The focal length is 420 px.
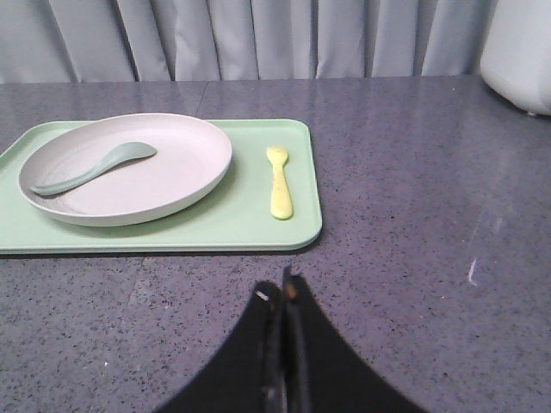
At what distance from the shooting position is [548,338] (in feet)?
0.999

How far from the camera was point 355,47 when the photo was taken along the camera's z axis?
74.6 cm

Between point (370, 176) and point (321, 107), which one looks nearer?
point (370, 176)

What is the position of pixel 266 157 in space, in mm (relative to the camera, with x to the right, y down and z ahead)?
(-8, -49, 526)

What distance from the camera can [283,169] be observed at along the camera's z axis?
0.499 meters

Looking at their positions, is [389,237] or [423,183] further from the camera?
[423,183]

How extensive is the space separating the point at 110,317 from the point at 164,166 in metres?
0.214

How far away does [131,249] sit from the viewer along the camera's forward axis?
1.236ft

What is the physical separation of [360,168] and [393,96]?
0.245 metres

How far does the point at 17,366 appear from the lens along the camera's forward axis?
0.295 meters

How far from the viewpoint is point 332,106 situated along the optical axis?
663 mm

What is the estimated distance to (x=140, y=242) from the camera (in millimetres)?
397

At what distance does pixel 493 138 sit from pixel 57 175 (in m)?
0.541

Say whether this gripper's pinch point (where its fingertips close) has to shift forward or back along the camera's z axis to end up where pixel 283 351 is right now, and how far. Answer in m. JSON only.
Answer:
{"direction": "back", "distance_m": 0.020}

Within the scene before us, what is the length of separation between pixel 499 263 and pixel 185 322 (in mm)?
268

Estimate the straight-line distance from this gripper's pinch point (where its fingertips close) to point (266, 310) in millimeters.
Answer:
24

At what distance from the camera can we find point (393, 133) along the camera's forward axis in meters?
0.579

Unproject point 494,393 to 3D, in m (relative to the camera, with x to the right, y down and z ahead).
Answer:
(0.141, 0.125, 0.272)

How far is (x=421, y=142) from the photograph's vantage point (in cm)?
55.6

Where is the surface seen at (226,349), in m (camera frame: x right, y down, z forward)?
(-0.009, 0.029, 0.079)

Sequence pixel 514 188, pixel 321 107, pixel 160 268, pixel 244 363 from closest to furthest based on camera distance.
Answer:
pixel 244 363 → pixel 160 268 → pixel 514 188 → pixel 321 107

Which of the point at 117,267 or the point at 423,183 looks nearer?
the point at 117,267

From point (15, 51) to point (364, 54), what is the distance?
0.611m

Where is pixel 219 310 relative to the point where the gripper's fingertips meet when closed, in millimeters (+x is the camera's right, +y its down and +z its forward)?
(-45, 57, 216)

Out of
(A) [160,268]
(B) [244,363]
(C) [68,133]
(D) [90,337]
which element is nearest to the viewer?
(B) [244,363]

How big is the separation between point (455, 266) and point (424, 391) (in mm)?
128

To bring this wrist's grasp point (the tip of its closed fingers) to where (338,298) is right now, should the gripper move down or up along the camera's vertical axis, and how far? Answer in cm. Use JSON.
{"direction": "down", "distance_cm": 4.9}
